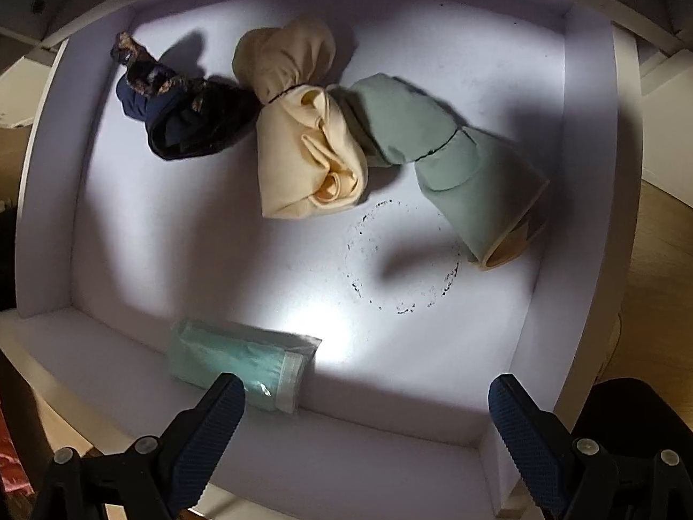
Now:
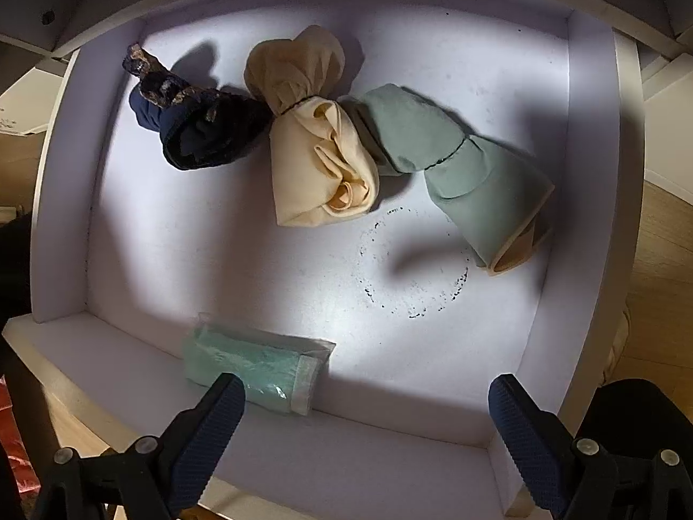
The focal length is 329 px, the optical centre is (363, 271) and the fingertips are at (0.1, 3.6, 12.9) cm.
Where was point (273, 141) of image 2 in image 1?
[259, 130]
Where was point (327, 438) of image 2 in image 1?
[313, 437]
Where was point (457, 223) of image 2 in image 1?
[448, 216]
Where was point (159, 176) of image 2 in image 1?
[145, 168]
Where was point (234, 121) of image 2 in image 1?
[221, 111]
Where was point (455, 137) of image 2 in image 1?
[447, 128]
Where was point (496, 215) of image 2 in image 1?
[488, 208]
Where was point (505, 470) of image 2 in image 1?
[497, 471]
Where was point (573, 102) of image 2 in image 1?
[569, 96]
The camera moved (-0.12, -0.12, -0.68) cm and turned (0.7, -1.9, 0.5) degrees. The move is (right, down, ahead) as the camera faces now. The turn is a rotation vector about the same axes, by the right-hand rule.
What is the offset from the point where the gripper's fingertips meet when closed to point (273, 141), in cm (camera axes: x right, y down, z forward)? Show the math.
In image 1: (259, 130)
Lens distortion: too large to triangulate
Estimated depth ≈ 19.7 cm
Right of the camera ≈ -5.9 cm
Down from the camera ≈ -8.5 cm
Offset = (right, down, depth) - fingertips = (-5.9, -8.5, 19.7) - (0.1, 3.6, 12.9) = (-6.0, -12.1, 6.8) cm
Would the fingertips close on that exact spot? no
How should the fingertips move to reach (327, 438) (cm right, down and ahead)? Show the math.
In image 1: (313, 437)
Lens distortion: too large to triangulate
Estimated depth ≈ 21.6 cm
Right of the camera ≈ -2.6 cm
Down from the camera ≈ 12.1 cm
Offset = (right, down, depth) - fingertips = (-2.6, 12.1, 21.6) - (0.1, 3.6, 12.9) = (-2.7, 8.5, 8.7) cm
Would the fingertips close on that exact spot? no
